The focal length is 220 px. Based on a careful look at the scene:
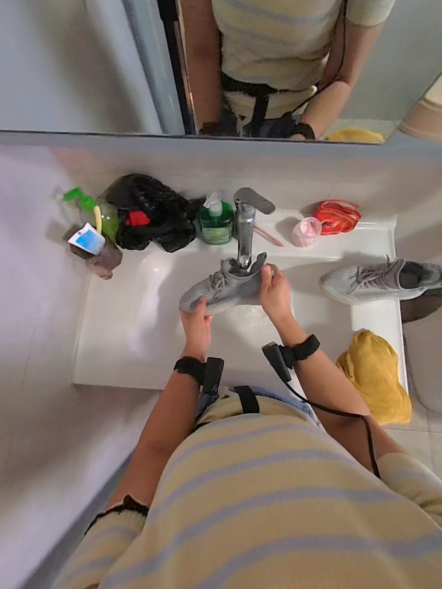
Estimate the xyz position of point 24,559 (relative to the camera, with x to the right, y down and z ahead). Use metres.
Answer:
(-0.377, 0.508, 0.415)

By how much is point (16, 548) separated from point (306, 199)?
0.930 meters

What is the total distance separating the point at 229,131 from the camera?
0.589 meters

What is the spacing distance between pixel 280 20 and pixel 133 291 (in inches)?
24.62

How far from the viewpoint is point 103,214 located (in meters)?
0.534

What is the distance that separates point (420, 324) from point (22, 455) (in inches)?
65.53

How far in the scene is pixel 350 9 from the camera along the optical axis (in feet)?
1.227

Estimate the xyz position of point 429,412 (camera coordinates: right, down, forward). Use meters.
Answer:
(1.121, 0.636, 1.168)

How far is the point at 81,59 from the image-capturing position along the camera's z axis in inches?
20.04

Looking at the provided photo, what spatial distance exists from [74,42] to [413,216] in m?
0.923

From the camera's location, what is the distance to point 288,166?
494 mm

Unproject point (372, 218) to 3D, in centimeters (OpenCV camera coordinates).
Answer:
(41.4, -20.9, 59.3)

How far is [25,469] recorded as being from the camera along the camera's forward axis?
41.8 cm

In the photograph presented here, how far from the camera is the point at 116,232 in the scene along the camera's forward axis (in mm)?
563

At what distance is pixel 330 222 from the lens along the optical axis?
0.550 m

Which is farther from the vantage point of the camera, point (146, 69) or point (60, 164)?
point (146, 69)

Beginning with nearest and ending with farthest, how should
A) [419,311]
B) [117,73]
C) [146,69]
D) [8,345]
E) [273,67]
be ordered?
[8,345] → [273,67] → [117,73] → [146,69] → [419,311]

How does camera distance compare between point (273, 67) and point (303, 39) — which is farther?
point (273, 67)

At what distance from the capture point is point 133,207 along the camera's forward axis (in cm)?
53.0

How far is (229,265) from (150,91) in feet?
2.940

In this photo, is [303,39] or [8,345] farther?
[303,39]

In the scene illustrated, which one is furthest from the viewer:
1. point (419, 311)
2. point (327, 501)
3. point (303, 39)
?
point (419, 311)

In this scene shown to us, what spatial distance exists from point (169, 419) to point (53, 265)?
1.296ft
